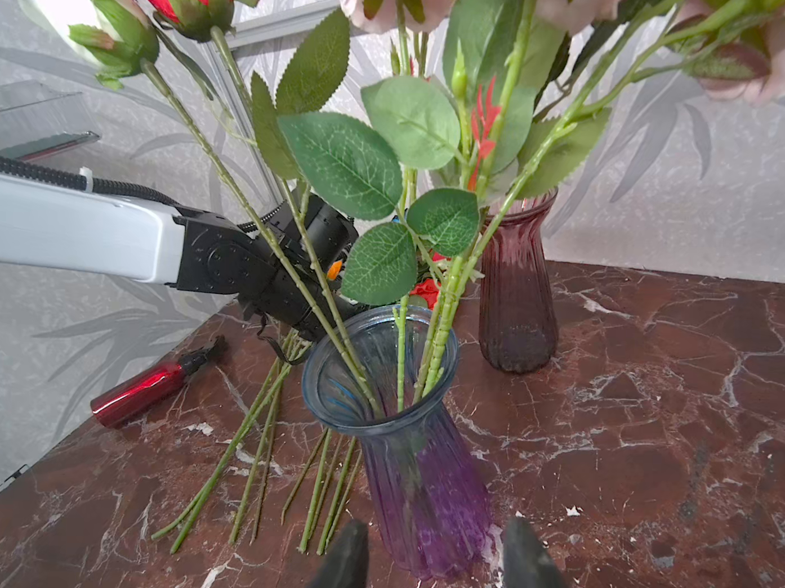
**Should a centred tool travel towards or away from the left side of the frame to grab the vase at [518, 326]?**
Away from.

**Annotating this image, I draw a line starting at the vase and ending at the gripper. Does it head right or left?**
Left.

